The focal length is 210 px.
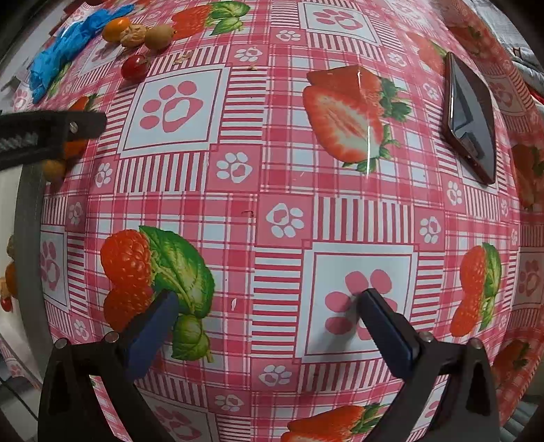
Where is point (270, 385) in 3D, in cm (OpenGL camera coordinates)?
(0.0, -10.2, -10.4)

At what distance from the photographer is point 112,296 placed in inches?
4.20

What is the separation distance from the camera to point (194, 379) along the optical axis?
103 mm

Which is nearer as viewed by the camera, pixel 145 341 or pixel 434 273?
pixel 145 341

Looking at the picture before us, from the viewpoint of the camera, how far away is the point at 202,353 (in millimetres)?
105

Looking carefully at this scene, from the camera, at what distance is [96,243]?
110 millimetres

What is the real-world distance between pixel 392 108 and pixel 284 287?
14.0 cm

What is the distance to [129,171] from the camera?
0.114 metres

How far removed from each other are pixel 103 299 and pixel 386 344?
170 mm

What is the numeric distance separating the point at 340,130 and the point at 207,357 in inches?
6.20

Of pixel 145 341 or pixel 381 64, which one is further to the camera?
pixel 381 64

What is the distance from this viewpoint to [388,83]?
120mm

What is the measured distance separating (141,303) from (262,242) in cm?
8.5

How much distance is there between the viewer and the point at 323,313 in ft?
0.353

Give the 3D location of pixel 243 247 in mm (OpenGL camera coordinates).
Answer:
(-15, -14, -111)

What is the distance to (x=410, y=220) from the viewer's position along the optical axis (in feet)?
0.368

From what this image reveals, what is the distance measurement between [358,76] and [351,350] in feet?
0.605

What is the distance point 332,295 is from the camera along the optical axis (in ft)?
0.355

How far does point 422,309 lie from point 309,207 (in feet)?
0.339

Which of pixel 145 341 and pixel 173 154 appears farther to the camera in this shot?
pixel 173 154

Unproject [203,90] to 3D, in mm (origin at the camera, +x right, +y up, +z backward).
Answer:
(-45, 88, -119)
